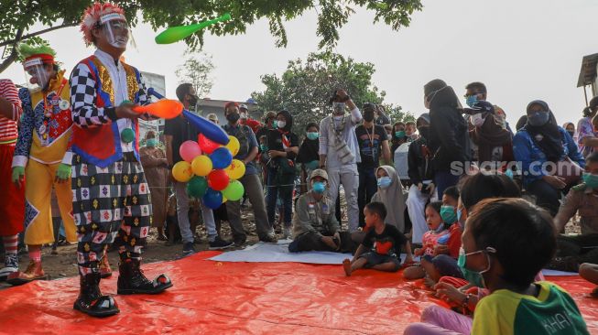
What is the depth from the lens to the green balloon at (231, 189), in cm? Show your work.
Opposite edges: (221, 191), (244, 191)
Actual size across the view ≈ 24.9 cm
Size in the image = 244 - 221 = 23 px
Focal length ≈ 470 px
Depth = focal length * actual size / size in the image = 470 * 24.9 / 23 = 508.8 cm
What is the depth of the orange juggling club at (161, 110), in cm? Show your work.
Opposite edges: (133, 108), (183, 108)
Actual size across the view ≈ 32.1 cm
Size in the image = 183 - 133 = 50 px
Depth = focal length * actual size / size in the image = 470 * 32.1 / 50 = 301.7 cm
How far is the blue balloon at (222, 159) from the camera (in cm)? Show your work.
Opposite edges: (208, 156), (232, 156)
Actual size across the view ≈ 25.3 cm
Size in the image = 232 - 208 = 24 px
Depth = focal length * actual size / size in the image = 470 * 25.3 / 24 = 495.5 cm
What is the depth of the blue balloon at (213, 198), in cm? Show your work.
Opposite edges: (203, 196), (222, 202)
Actual size across the view ≈ 22.1 cm
Size in the image = sqrt((222 - 203)^2 + (202 - 196)^2) = 20 px
Depth = focal length * actual size / size in the image = 470 * 22.1 / 20 = 519.4 cm
